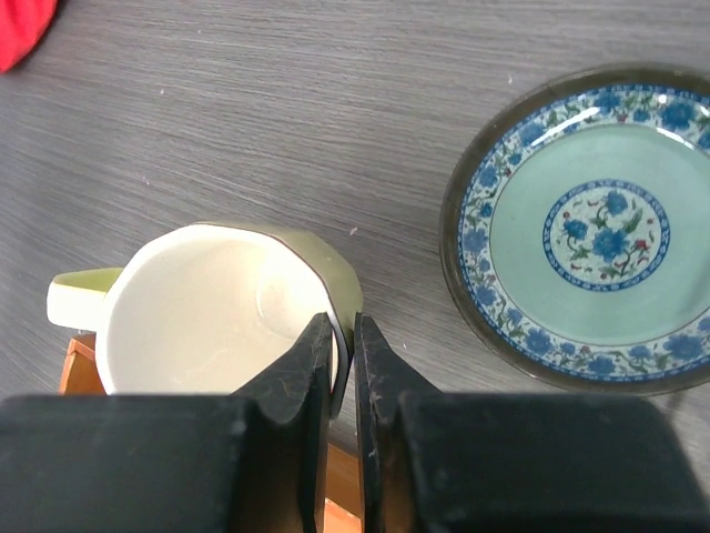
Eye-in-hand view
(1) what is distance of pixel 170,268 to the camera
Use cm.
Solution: 14.6cm
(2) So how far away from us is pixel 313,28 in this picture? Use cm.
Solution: 28.4cm
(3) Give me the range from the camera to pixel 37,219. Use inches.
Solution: 16.0in
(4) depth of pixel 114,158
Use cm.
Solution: 36.3cm
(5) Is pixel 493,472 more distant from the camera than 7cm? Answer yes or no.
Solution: No
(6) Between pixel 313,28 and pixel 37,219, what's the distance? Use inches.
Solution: 12.5in
